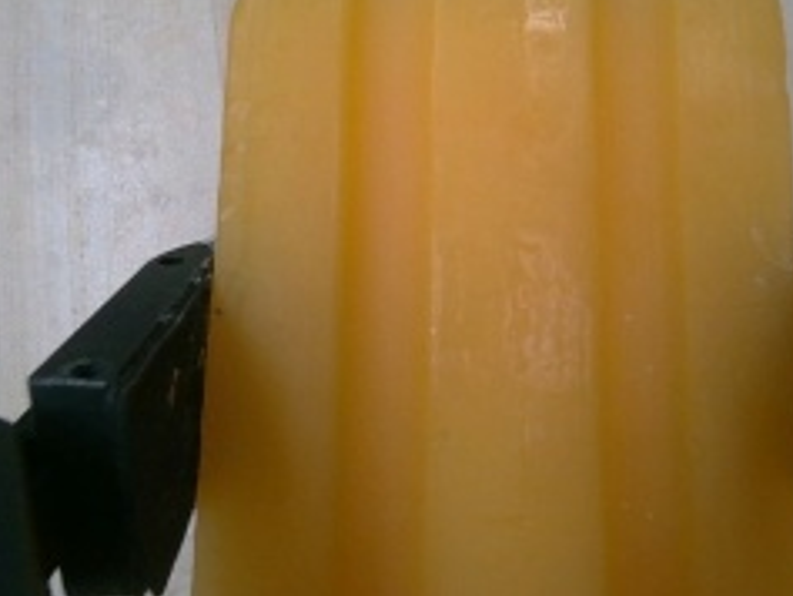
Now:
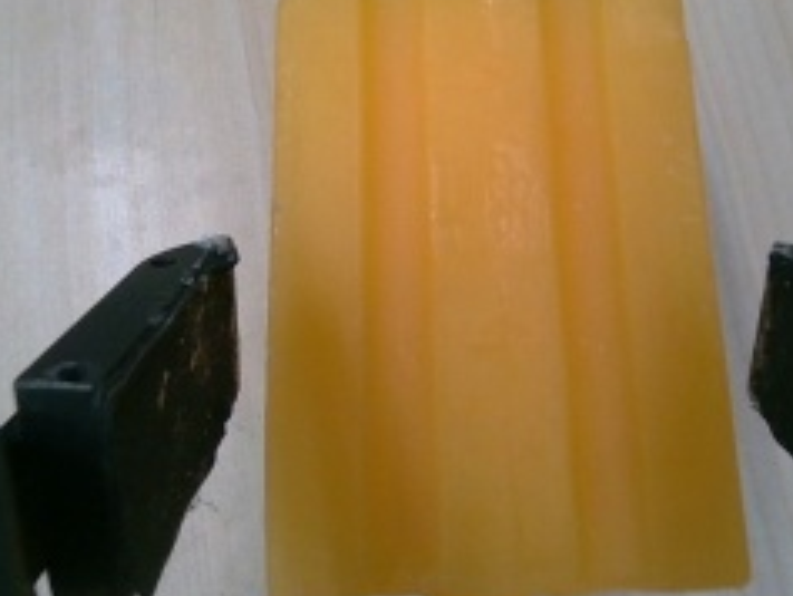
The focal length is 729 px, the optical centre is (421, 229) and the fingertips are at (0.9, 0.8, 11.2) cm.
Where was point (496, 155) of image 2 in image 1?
[524, 245]
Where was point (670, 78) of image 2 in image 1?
[763, 143]
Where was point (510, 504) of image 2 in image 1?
out of view
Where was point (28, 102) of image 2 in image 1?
out of view
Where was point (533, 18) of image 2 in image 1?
[582, 43]
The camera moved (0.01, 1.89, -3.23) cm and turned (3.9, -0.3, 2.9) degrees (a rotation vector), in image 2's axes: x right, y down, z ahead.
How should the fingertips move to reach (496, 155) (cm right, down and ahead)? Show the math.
Match in image 1: (524, 245)
Lens distortion: small
Corrected for the turn = (524, 245) rotated by (-3.9, 0.3, -2.9) degrees = (530, 289)
Parallax in y = 289 − 155 = 134 px
Pixels from centre = 289 − 229 = 60 px
Depth = (focal length × move down − pixels from centre × move ahead) ÷ parallax = (729 × 1.89 − 60 × (-3.23)) ÷ 134 = (1377.81 − (-193.8)) ÷ 134 = 1571.61 ÷ 134 = 11.7 cm
Right of the camera = (x − centre x) × depth ÷ focal length = (496 − 421) × 11.7 ÷ 729 = 1.2 cm
Down from the camera = (y − centre y) × depth ÷ focal length = (155 − 229) × 11.7 ÷ 729 = -1.2 cm
Offset = (right, down, depth) − fingertips = (1.2, -1.2, 11.7) − (0.9, 0.8, 11.2) = (0.3, -2.0, 0.5) cm
Between the fingers? maybe
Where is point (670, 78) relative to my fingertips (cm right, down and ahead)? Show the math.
Match in image 1: (763, 143)
Lens distortion: small
Corrected for the turn = (763, 143) rotated by (-3.9, 0.3, -2.9) degrees = (762, 176)
Parallax in y = 176 − 78 = 98 px
Pixels from centre = 176 − 229 = -53 px
Depth = (focal length × move down − pixels from centre × move ahead) ÷ parallax = (729 × 1.89 − (-53) × (-3.23)) ÷ 98 = (1377.81 − 171.19) ÷ 98 = 1206.62 ÷ 98 = 12.3 cm
Right of the camera = (x − centre x) × depth ÷ focal length = (670 − 421) × 12.3 ÷ 729 = 4.2 cm
Down from the camera = (y − centre y) × depth ÷ focal length = (78 − 229) × 12.3 ÷ 729 = -2.5 cm
Offset = (right, down, depth) − fingertips = (4.2, -2.5, 12.3) − (0.9, 0.8, 11.2) = (3.3, -3.3, 1.1) cm
Between the fingers? no
